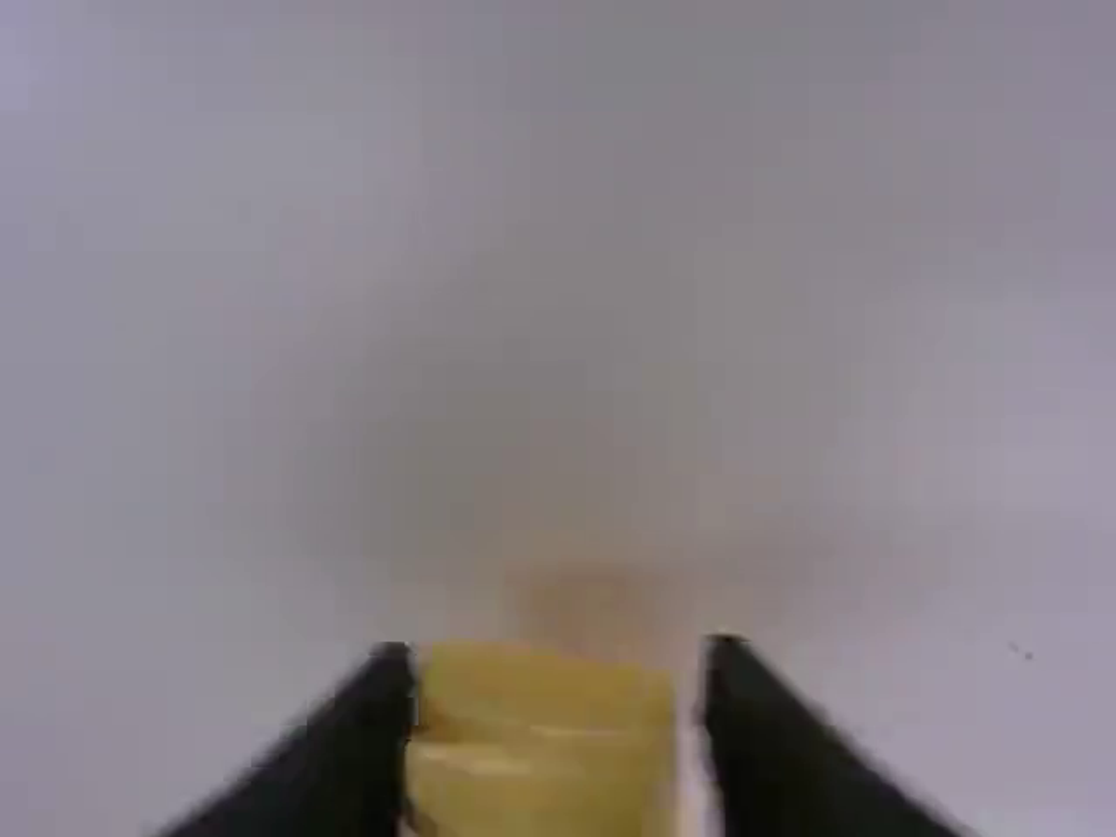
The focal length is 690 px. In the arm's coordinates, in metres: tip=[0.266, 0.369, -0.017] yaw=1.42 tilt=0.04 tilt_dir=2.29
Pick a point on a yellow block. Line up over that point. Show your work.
Yellow block: at (544, 752)
Going straight down, the gripper lands at: (561, 595)
Error right in the image ≈ -0.003 m
Error up in the image ≈ -0.009 m
Image right, in the arm's axes = (cos(yaw), sin(yaw)) = (cos(1.42), sin(1.42)) = (0.150, 0.989)
Image up, in the arm's axes = (-sin(yaw), cos(yaw)) = (-0.989, 0.150)
Move = error right * image right + error up * image up = -0.003 * (0.150, 0.989) + (-0.009) * (-0.989, 0.150) = (0.008, -0.004) m
Goal = tip + move = (0.266, 0.369) + (0.008, -0.004) = (0.274, 0.365) m
Length of the move = sqrt(0.008^2 + (-0.004)^2) = 0.009 m
Already lined up (within 0.02 m)? 0.009 < 0.02, so yes
